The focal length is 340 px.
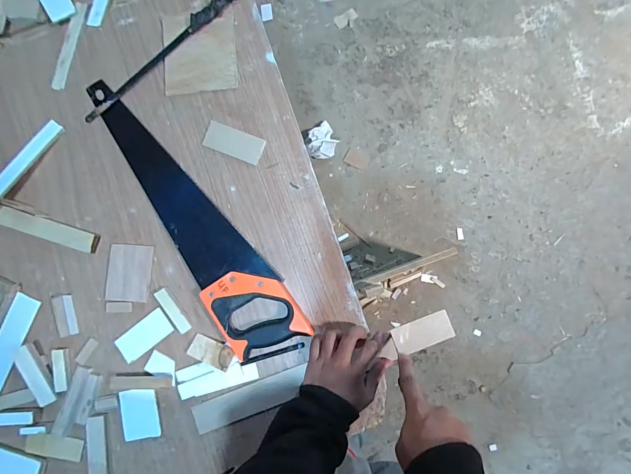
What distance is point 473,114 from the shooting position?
131.9 cm

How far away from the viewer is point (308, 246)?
1.750 ft

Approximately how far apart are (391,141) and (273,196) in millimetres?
905

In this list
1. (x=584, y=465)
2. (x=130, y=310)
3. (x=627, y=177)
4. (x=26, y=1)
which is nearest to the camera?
(x=130, y=310)

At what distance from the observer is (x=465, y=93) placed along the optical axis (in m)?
1.332

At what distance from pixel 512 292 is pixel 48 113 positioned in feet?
4.546

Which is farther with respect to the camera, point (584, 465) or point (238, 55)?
point (584, 465)

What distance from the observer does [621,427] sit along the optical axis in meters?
1.104

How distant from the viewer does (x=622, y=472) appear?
1.093 metres

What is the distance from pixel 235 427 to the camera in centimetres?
51.6

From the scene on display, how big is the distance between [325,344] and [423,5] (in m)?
1.475

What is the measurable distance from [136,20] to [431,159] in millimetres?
1028

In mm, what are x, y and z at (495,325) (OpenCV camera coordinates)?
(664, 327, 1205)

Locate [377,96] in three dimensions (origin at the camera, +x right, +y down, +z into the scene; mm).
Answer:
(244, -544, 1354)

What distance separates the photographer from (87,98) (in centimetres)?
59.4

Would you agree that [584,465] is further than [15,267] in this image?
Yes

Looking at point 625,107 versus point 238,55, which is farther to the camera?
point 625,107

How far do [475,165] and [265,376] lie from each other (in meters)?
1.142

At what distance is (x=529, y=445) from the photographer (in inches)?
44.38

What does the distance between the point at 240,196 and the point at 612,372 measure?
1.411 metres

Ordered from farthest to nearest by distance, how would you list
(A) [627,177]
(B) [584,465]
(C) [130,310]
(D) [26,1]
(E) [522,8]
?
1. (E) [522,8]
2. (A) [627,177]
3. (B) [584,465]
4. (D) [26,1]
5. (C) [130,310]

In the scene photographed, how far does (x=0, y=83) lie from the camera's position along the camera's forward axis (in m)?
0.620

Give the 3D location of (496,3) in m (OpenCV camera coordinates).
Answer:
(0.724, -0.924, 1.379)
